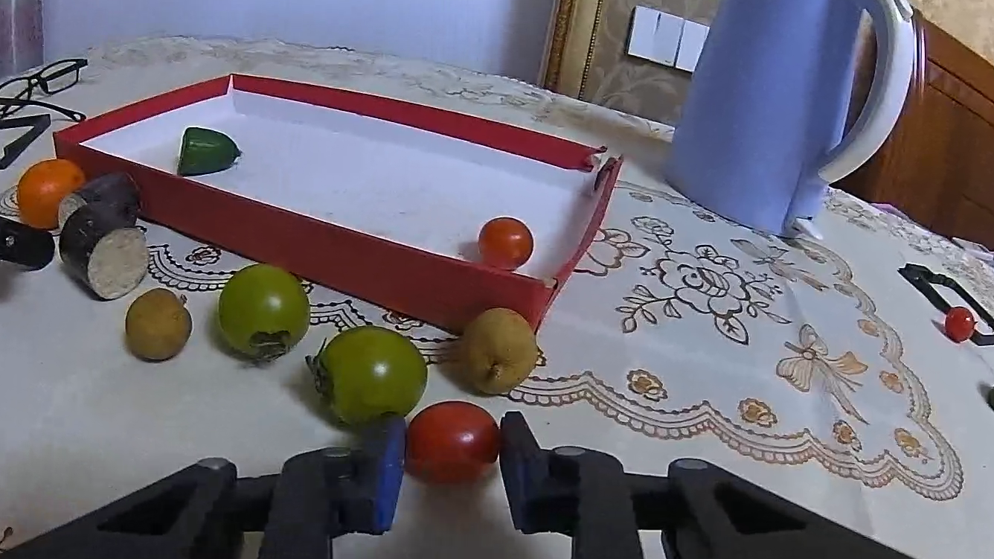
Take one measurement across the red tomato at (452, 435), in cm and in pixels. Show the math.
Real span ≈ 2.4 cm
Endpoints: (452, 400), (452, 485)
Span in the image = 485 − 400 = 85 px
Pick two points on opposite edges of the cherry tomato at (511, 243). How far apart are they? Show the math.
Real span ≈ 2.7 cm
Endpoints: (478, 243), (534, 243)
Span in the image = 534 − 478 = 56 px
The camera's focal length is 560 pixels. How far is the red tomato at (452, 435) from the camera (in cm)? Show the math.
Depth = focal length × real span / span in the image = 560 × 2.4 / 85 = 15.8 cm
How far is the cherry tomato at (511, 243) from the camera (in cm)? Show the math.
Depth = focal length × real span / span in the image = 560 × 2.7 / 56 = 27.0 cm
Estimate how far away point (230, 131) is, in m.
0.384
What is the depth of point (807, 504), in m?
0.165
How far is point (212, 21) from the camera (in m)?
0.967
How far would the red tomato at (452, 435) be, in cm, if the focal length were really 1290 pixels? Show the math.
Depth = focal length × real span / span in the image = 1290 × 2.4 / 85 = 36.4 cm
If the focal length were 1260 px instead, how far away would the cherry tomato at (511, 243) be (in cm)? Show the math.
Depth = focal length × real span / span in the image = 1260 × 2.7 / 56 = 60.8 cm
